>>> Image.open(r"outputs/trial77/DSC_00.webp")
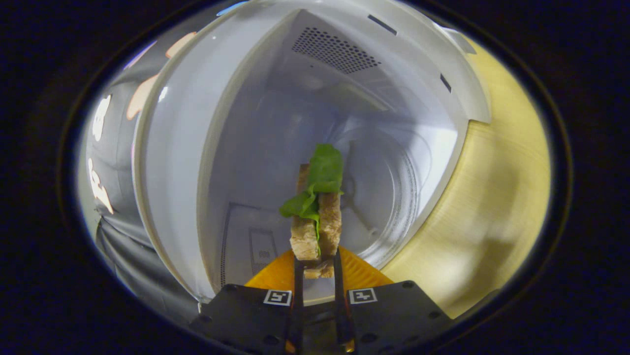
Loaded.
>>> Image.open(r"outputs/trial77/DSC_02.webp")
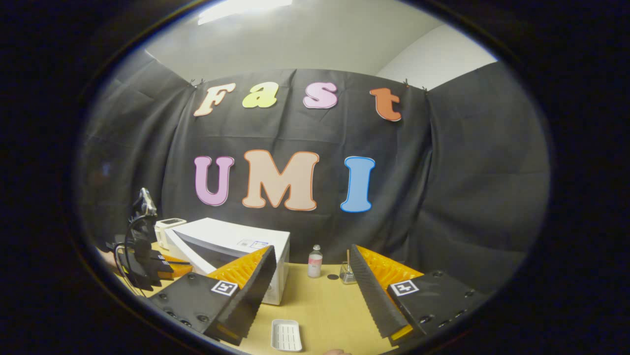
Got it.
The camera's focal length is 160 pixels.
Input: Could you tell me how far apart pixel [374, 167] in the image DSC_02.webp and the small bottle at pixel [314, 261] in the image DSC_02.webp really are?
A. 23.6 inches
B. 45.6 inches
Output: A. 23.6 inches
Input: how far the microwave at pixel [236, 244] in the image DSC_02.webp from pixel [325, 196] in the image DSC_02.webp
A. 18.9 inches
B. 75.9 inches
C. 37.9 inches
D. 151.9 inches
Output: A. 18.9 inches
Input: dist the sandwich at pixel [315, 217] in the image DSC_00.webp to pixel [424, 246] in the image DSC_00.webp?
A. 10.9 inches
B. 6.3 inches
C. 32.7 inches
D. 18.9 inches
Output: B. 6.3 inches
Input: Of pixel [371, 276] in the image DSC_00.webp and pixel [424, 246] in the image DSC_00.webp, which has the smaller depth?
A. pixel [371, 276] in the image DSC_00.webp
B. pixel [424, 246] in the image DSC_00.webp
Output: A. pixel [371, 276] in the image DSC_00.webp
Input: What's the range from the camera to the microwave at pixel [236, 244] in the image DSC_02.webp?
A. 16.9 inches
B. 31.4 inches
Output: A. 16.9 inches
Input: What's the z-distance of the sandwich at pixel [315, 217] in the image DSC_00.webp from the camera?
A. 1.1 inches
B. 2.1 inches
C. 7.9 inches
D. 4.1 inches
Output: D. 4.1 inches
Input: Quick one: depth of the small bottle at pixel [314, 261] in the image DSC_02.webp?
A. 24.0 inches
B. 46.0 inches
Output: A. 24.0 inches
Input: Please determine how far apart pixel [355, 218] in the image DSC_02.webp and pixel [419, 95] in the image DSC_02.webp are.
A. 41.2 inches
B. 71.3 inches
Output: A. 41.2 inches
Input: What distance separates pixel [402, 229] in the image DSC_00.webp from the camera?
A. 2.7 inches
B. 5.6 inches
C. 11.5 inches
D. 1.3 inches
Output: B. 5.6 inches
